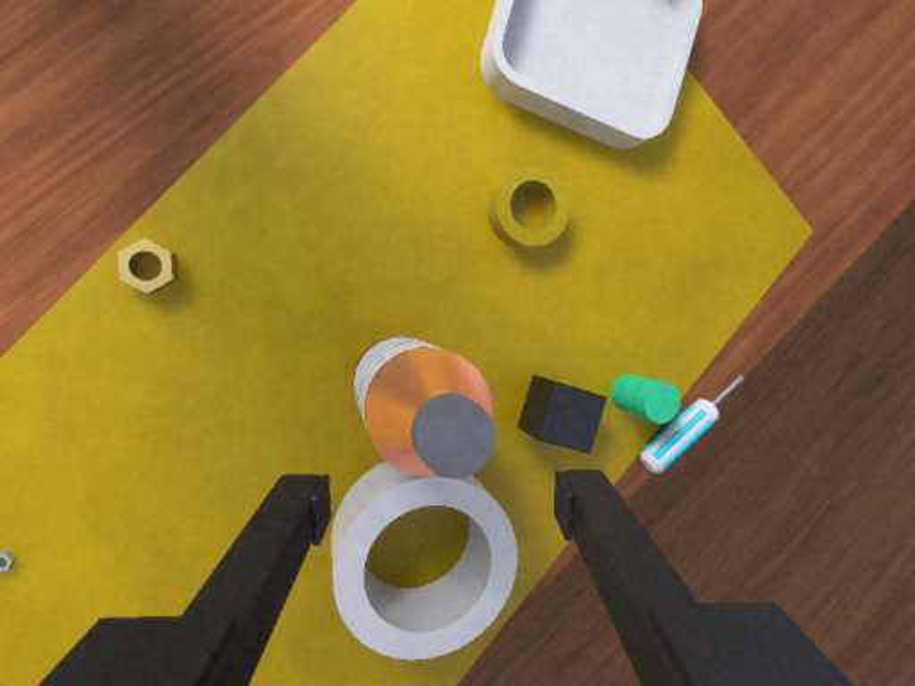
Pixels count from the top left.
How much space is there between your fingertips and the nut near (8, 558) in mm? Digits only. 281
Advance the TCP 100 mm along its approach direction: would it remain short of the cylinder? Yes.
I need the approach-axis distance from the fingertips to the screwdriver. (in mm) Digits only. 202
The screwdriver, left of the hand or right of it? right
